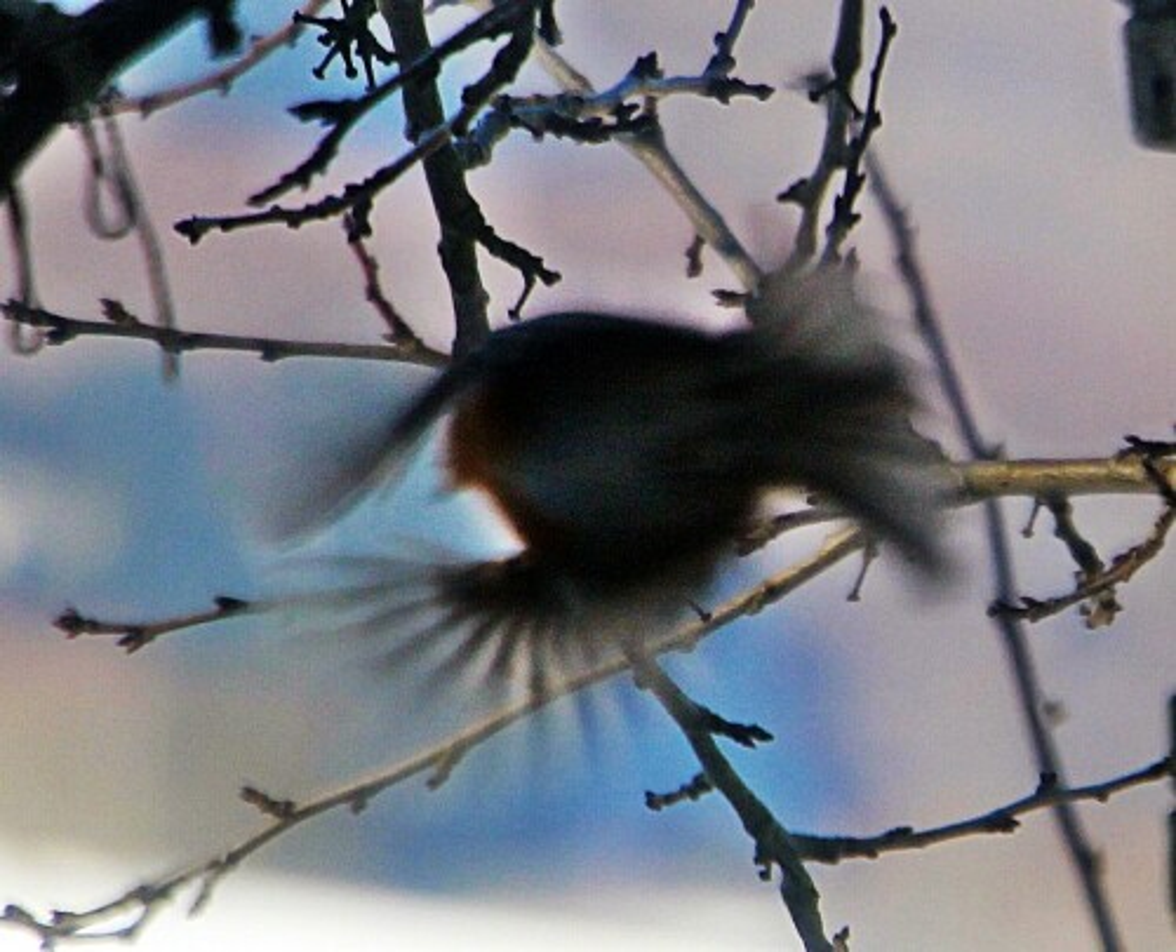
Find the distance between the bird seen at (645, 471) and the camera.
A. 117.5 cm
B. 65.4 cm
B.
